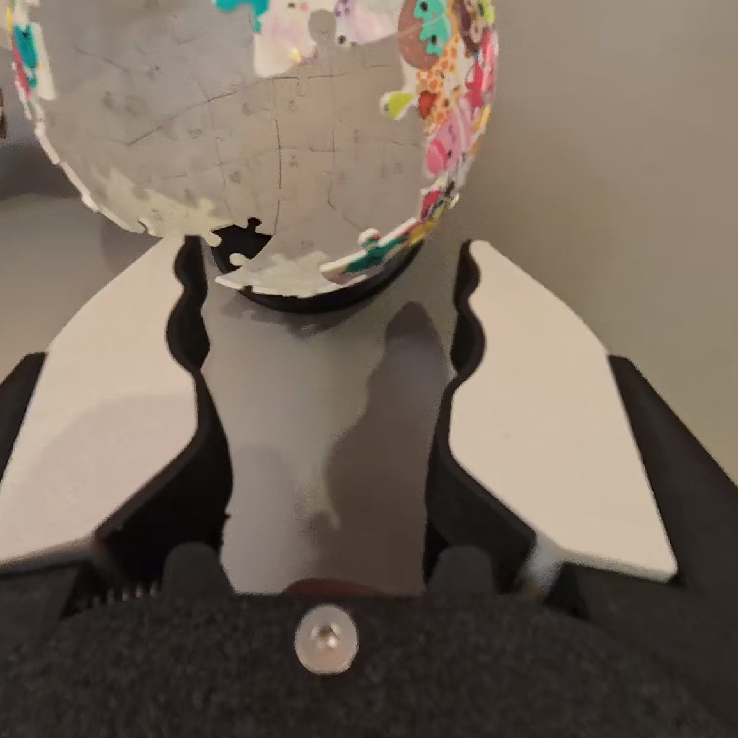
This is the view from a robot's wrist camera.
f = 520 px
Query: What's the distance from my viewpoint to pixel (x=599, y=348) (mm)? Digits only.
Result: 94
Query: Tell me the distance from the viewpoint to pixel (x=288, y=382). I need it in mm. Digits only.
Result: 184
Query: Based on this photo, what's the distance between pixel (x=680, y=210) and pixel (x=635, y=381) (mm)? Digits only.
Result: 134
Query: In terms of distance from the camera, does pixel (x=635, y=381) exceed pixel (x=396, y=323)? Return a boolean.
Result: false
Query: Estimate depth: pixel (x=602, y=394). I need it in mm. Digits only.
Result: 86
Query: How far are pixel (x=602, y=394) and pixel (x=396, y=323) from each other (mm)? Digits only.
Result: 106
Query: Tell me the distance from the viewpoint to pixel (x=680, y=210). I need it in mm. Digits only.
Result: 187
